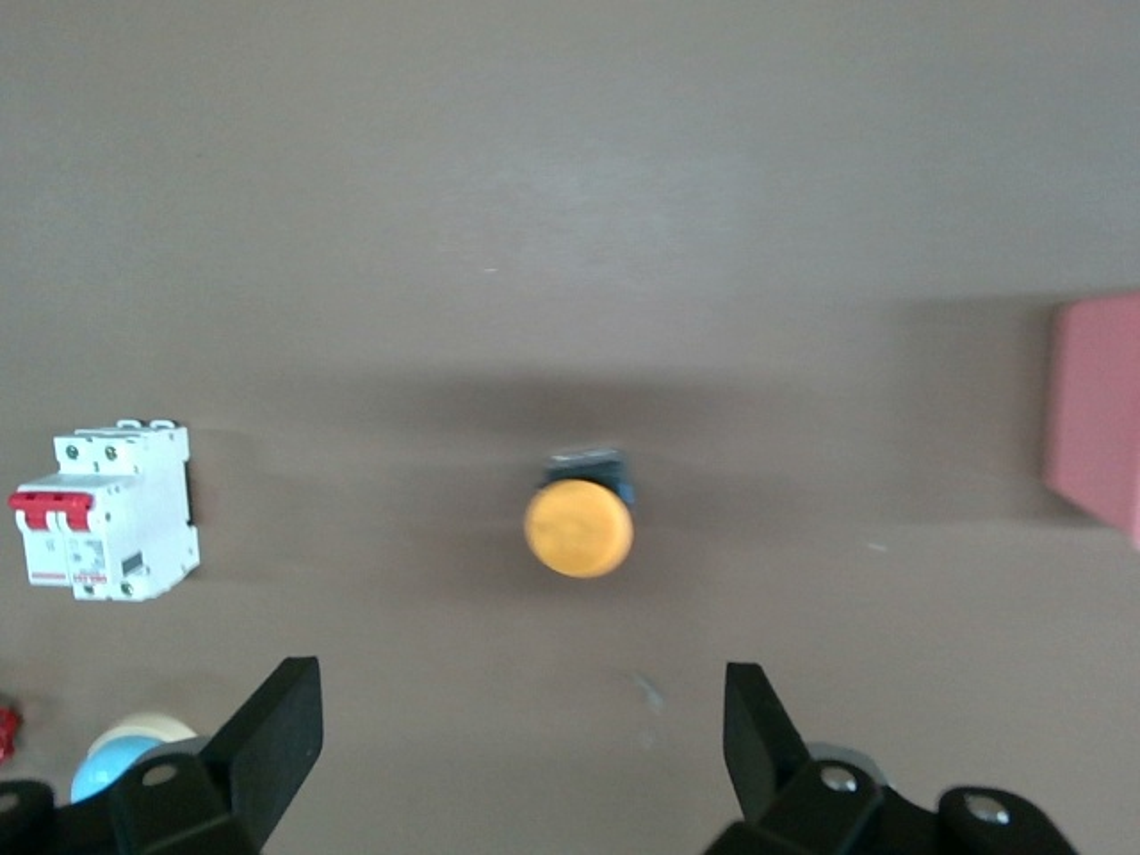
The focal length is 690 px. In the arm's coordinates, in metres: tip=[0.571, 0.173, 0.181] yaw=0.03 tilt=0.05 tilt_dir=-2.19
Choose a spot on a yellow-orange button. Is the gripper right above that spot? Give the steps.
Yellow-orange button: at (579, 528)
Going straight down, the gripper lands at: (552, 538)
Offset right in the picture ≈ 0.010 m
Offset up in the picture ≈ 0.004 m
Picture right, in the arm's axes = (cos(yaw), sin(yaw)) = (cos(0.03), sin(0.03)) = (1.000, 0.030)
Picture up, in the arm's axes = (-sin(yaw), cos(yaw)) = (-0.030, 1.000)
Move = offset right * picture right + offset up * picture up = 0.010 * (1.000, 0.030) + 0.004 * (-0.030, 1.000) = (0.010, 0.004) m
Target = tip + move = (0.571, 0.173) + (0.010, 0.004) = (0.581, 0.177) m
Length of the move = sqrt(0.010^2 + 0.004^2) = 0.011 m
Lined up (within 0.02 m)? 0.011 < 0.02, so yes
